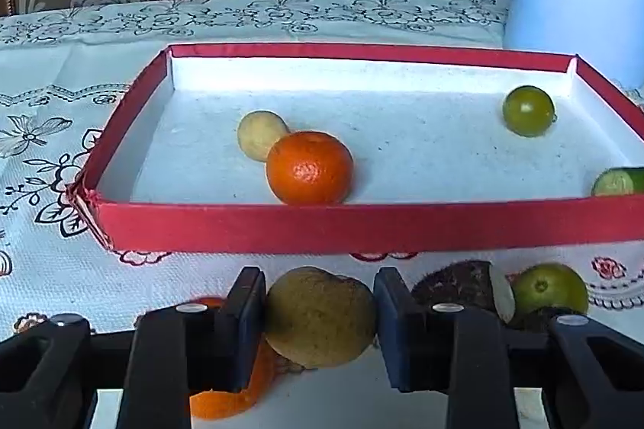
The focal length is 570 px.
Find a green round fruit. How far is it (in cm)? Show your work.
Pixel: (529, 112)
Edges: (529, 85), (529, 137)
Span in the image = 137 - 85 = 52 px
True span ≈ 3.4 cm
Distance from the camera = focal length · true span / span in the image = 570 · 3.4 / 52 = 37.3 cm
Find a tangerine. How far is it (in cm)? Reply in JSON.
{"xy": [310, 167], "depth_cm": 27.7}
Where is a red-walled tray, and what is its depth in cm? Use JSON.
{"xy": [401, 225], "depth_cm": 25.0}
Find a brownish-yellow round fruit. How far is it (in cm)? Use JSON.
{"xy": [318, 324], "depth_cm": 13.3}
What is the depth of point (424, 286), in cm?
21.6
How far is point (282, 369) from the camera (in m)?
0.203
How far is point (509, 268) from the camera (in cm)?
25.3
